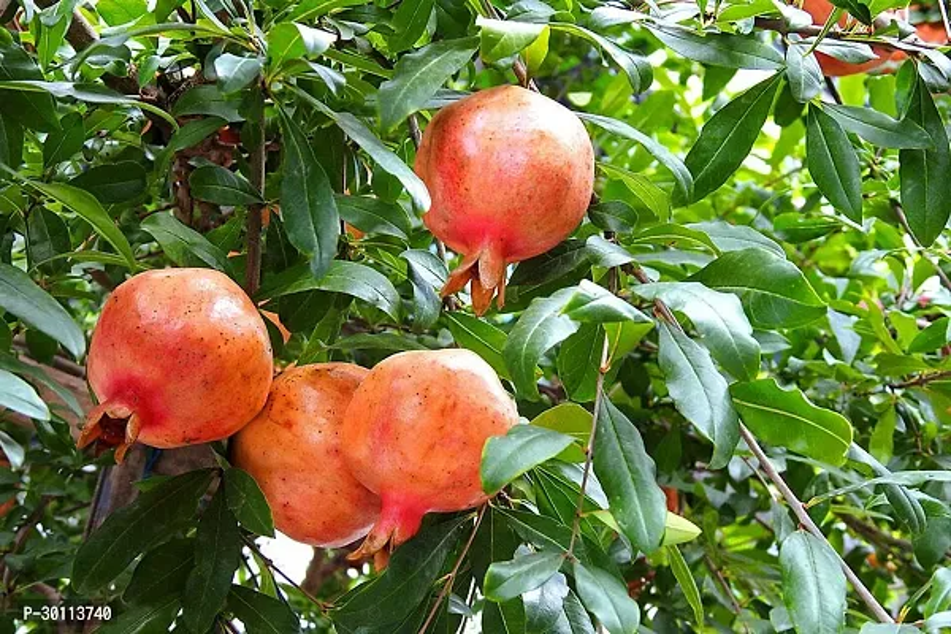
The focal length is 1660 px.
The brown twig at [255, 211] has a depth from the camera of 33 inches.
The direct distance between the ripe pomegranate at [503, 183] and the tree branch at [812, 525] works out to 8 inches.
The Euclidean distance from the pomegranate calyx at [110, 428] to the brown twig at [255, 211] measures 6 inches.
